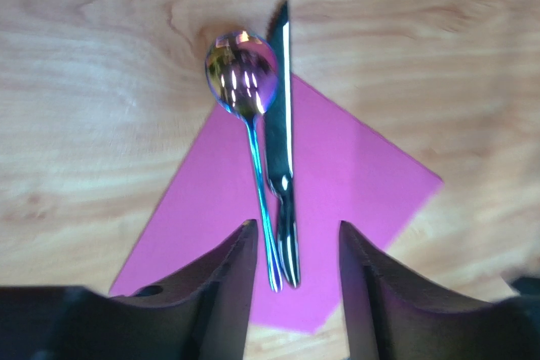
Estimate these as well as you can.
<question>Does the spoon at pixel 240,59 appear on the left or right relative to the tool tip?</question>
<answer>For the spoon at pixel 240,59, it's left.</answer>
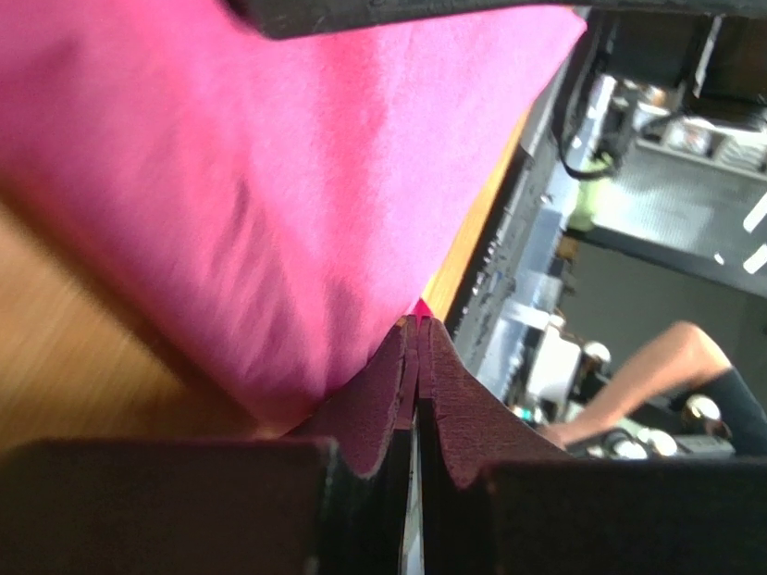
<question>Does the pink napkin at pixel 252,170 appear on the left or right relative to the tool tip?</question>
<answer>For the pink napkin at pixel 252,170, it's left.</answer>
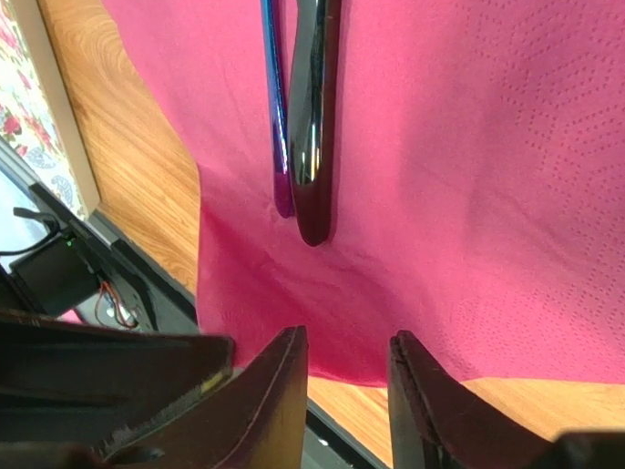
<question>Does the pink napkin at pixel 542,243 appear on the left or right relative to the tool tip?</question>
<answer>For the pink napkin at pixel 542,243, it's right.</answer>
